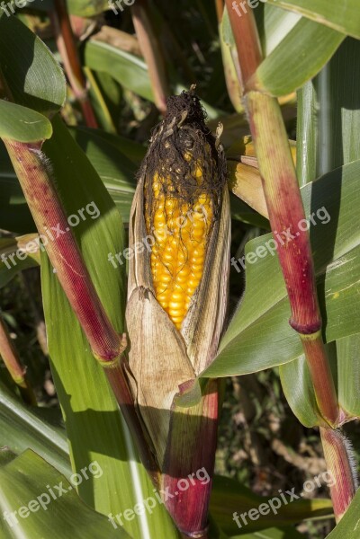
how big is the corn cob @ x=180, y=302 lengthwise

25.7 centimetres

how wide would u say the corn cob @ x=180, y=302 is

5.7 centimetres

What's the grasp width for the plant stem @ x=339, y=469?

1.6 centimetres

